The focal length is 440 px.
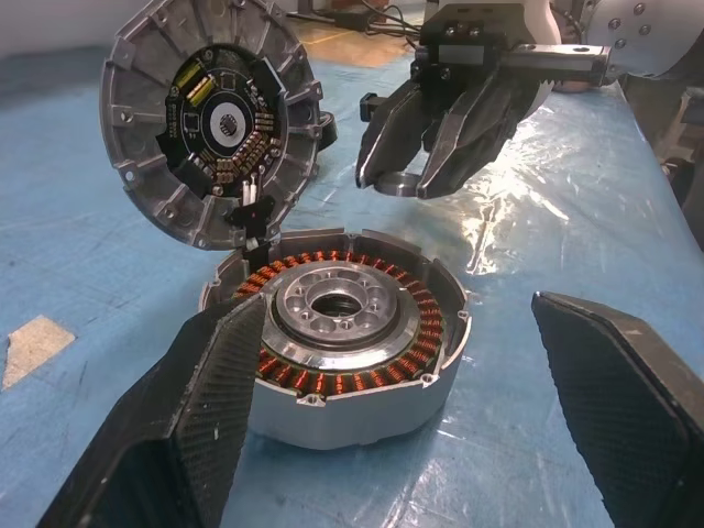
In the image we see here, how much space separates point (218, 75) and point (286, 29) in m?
0.035

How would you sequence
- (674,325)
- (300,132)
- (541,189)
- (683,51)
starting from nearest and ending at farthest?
(300,132) < (674,325) < (683,51) < (541,189)

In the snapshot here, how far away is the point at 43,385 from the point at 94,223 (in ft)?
0.390

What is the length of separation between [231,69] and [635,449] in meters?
0.165

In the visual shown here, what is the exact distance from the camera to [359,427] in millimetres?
131

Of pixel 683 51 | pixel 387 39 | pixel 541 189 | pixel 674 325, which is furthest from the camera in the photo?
pixel 387 39

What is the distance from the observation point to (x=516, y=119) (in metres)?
0.190

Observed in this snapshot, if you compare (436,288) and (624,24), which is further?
(624,24)

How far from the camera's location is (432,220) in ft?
0.916

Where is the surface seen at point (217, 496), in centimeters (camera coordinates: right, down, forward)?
(-2.2, 3.8, 7.2)

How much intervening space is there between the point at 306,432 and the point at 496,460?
6.7 cm

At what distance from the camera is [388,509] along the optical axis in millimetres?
131

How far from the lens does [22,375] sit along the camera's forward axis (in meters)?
0.161

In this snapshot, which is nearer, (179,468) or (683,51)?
(179,468)

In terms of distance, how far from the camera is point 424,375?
133 mm

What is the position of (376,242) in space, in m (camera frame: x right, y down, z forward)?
(0.010, -0.012, 0.190)

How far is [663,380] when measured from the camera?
0.211 ft

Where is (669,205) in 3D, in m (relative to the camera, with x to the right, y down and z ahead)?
(0.238, -0.049, 0.324)

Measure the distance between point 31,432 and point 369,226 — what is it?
0.189 meters

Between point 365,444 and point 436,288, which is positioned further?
point 436,288

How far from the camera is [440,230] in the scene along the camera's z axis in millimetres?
269

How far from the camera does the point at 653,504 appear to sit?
6.5 cm

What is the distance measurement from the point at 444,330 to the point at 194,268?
0.129 meters
